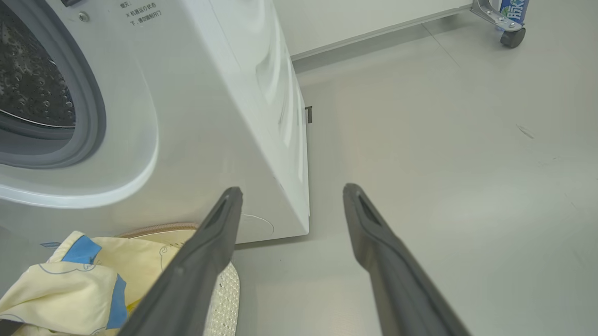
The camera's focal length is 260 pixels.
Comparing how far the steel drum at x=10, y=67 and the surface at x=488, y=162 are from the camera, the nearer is the steel drum at x=10, y=67.
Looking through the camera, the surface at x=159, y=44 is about 21.1 centimeters away.
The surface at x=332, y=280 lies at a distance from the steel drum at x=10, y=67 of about 53.0 centimeters.
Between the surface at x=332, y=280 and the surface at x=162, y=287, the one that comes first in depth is the surface at x=162, y=287.
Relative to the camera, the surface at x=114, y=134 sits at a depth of 31.4 centimeters.
